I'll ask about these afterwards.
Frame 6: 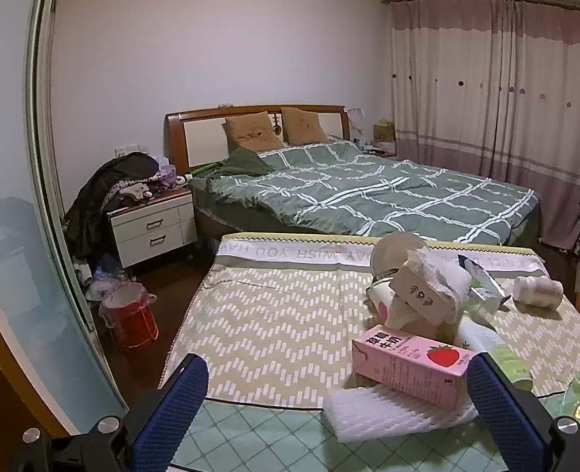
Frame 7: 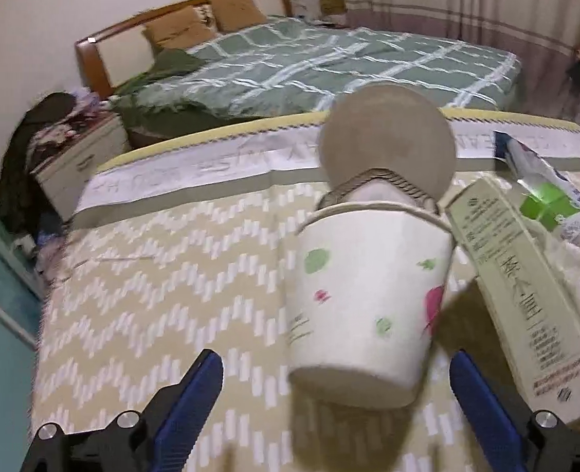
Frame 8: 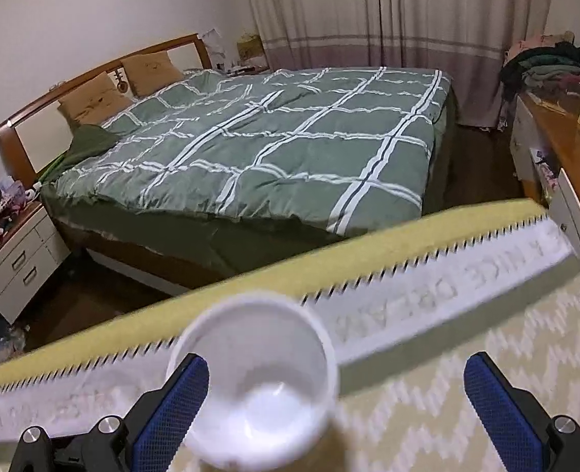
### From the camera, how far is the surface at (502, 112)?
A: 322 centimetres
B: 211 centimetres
B

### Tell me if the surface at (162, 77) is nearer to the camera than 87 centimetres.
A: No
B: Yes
A

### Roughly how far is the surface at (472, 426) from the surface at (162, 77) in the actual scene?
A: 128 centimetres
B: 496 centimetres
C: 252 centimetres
C

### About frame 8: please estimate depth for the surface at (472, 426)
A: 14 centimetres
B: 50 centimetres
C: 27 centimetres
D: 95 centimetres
A

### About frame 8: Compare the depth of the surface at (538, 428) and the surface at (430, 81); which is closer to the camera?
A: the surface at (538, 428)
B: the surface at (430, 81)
A

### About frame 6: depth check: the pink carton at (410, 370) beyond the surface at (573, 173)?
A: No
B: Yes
A

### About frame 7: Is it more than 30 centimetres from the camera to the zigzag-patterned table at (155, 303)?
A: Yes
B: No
B

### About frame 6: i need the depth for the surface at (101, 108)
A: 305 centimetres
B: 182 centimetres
B

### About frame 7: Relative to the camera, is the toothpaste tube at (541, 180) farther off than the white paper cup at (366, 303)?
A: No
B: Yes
B

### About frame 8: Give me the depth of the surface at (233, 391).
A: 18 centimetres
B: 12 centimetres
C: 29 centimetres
A

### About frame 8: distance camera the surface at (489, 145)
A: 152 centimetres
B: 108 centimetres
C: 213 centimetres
C

